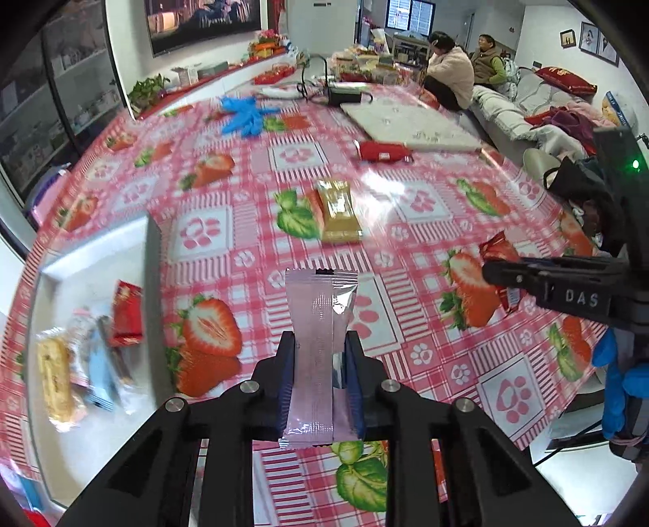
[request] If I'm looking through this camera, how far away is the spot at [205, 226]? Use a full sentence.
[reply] In camera coordinates, the spot at [205, 226] has a depth of 24.3 cm.
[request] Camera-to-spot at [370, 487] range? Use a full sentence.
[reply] From the viewpoint of this photo, the spot at [370, 487] is 12.5 cm away.
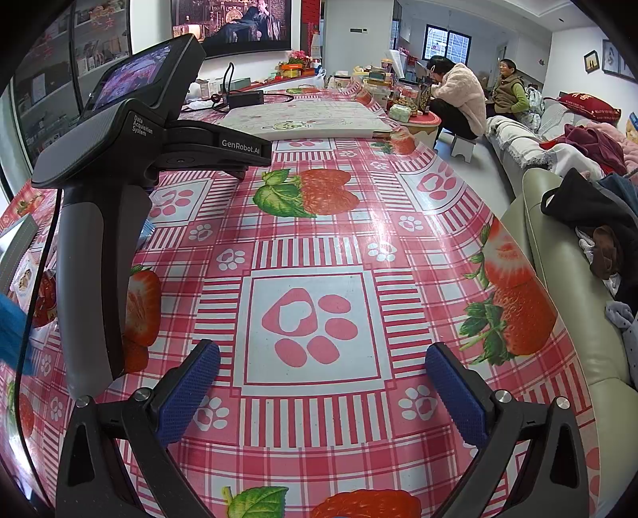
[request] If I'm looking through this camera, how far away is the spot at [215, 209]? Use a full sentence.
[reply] In camera coordinates, the spot at [215, 209] has a depth of 17.9 cm.
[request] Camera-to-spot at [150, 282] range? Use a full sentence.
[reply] From the viewpoint of this photo, the spot at [150, 282] is 13.4 cm away.
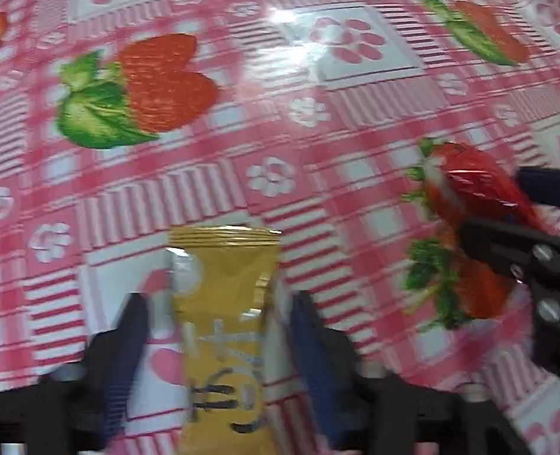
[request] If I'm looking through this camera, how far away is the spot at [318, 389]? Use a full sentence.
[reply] In camera coordinates, the spot at [318, 389] has a depth of 8.6 cm.
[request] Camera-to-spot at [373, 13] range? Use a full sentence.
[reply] From the viewpoint of this photo, the spot at [373, 13] is 20.4 cm away.
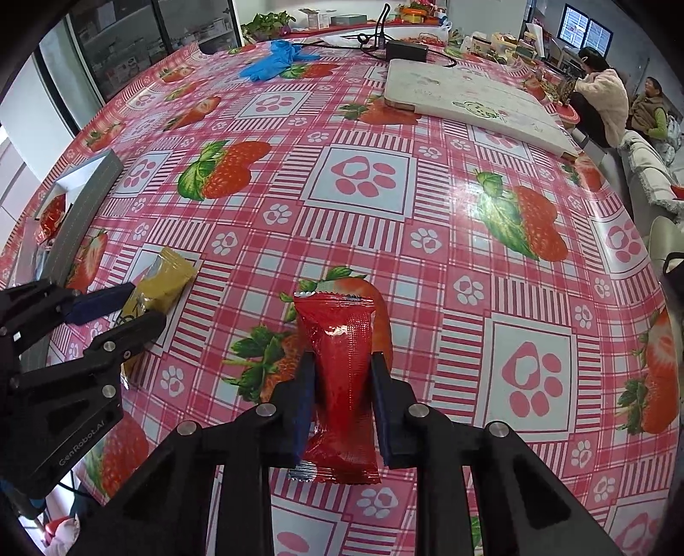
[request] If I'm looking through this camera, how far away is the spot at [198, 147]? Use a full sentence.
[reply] In camera coordinates, the spot at [198, 147] has a depth of 21.0 cm.
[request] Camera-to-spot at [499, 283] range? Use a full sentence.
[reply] From the viewpoint of this photo, the spot at [499, 283] is 14.0 cm away.
